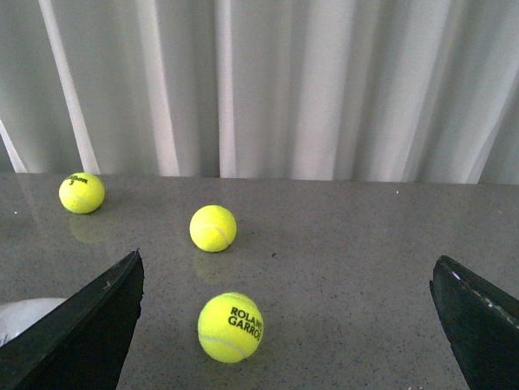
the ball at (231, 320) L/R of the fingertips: left
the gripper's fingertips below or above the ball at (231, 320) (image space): above
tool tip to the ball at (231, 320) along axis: 146 mm
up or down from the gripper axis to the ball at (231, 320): down
